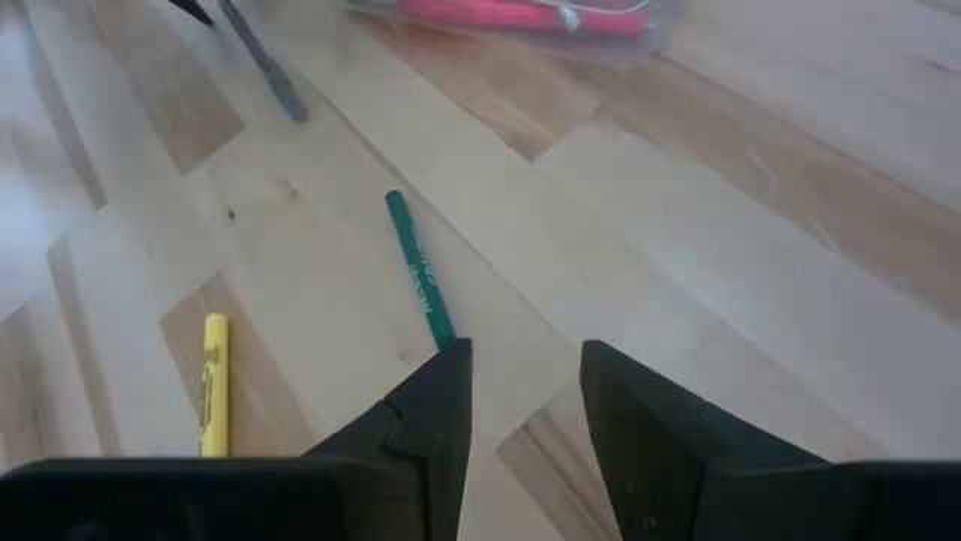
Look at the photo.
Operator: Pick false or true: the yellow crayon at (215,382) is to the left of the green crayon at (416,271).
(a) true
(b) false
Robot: (a)
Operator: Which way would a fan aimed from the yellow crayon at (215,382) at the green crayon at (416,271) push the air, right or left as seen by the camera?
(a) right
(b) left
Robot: (a)
